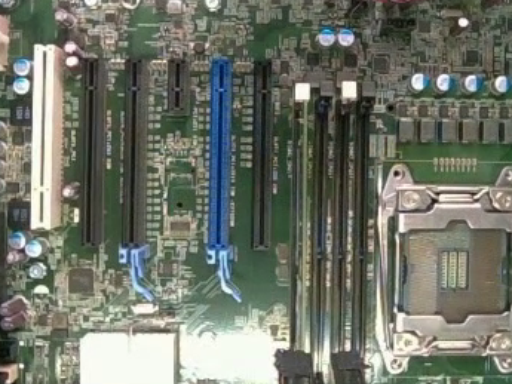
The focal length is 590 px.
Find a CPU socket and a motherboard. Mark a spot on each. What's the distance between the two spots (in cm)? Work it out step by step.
CPU socket: at (451, 272), depth ≈ 28.8 cm
Motherboard: at (244, 171), depth ≈ 28.7 cm
Difference across the image ≈ 11.4 cm
Depth difference = 28.8 - 28.7 = 0.1 cm
Total distance = sqrt(difference across the image^2 + depth difference^2) = sqrt(11.4^2 + 0.1^2) = 11.4 cm
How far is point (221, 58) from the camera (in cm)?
28.2
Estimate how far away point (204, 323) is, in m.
0.286
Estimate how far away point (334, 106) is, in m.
0.286
